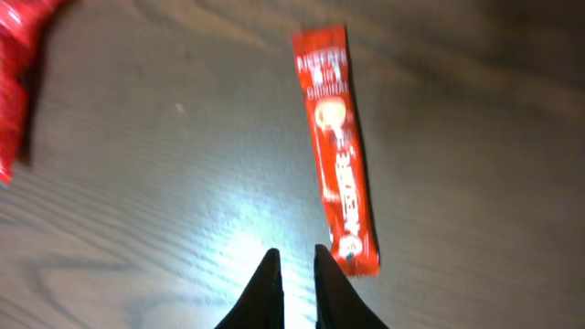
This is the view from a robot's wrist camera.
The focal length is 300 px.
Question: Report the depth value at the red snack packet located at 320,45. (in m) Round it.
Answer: 0.18

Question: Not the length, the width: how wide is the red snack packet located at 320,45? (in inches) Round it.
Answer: 1

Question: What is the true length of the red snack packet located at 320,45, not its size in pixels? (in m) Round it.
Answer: 0.16

